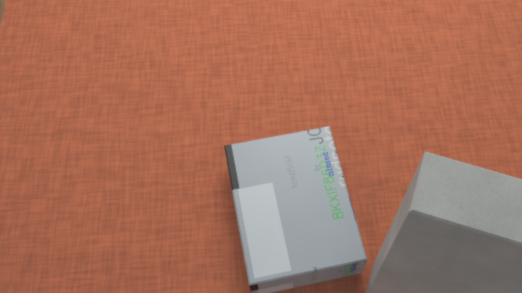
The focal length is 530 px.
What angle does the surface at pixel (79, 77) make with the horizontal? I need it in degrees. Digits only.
0
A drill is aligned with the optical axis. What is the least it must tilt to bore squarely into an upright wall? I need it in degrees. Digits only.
60
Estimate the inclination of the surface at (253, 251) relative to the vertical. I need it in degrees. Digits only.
90
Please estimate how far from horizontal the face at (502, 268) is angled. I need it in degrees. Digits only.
90
